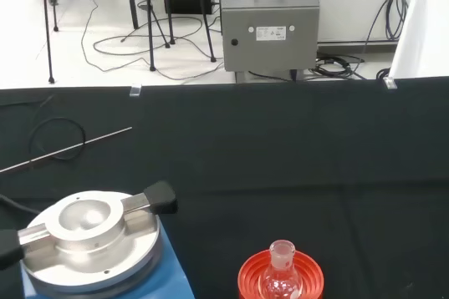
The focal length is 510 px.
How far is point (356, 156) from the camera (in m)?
0.82
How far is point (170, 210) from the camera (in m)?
0.56
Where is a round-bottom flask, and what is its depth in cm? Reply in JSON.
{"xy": [279, 276], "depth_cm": 54.4}
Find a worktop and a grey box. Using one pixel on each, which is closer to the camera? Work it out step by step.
Worktop: at (419, 216), depth ≈ 71.5 cm
Grey box: at (269, 35), depth ≈ 233.3 cm
Depths: 71.5 < 233.3
Closer: worktop
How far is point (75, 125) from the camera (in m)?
0.88
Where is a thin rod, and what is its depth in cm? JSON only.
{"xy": [67, 149], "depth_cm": 82.7}
